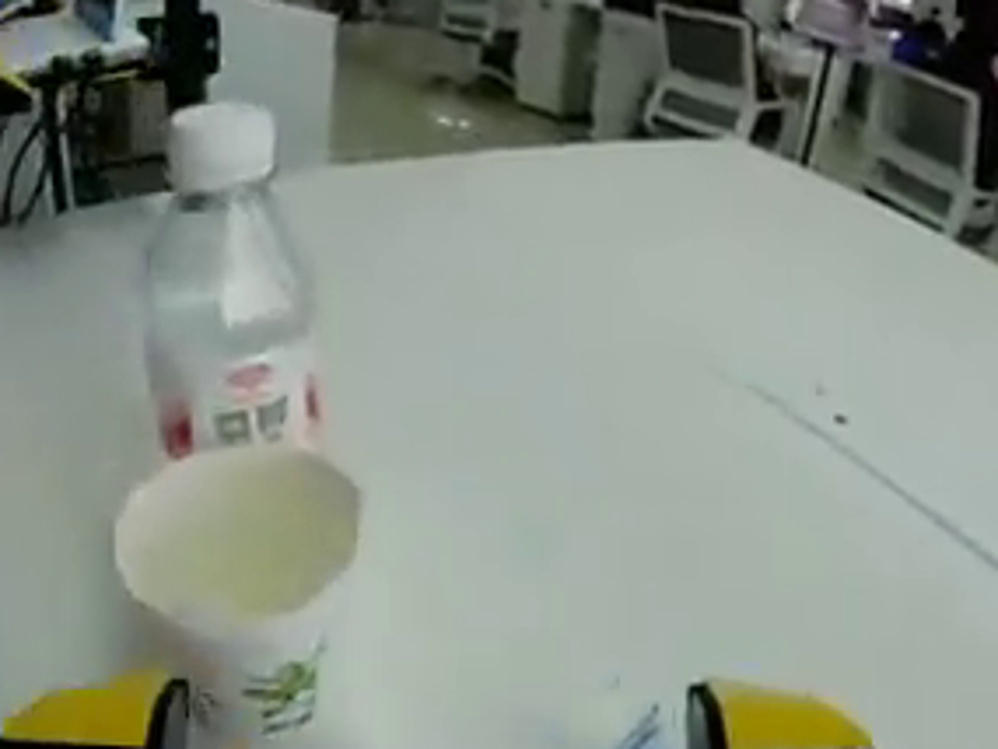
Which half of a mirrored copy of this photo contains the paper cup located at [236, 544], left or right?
Right

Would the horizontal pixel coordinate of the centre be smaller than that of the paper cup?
No

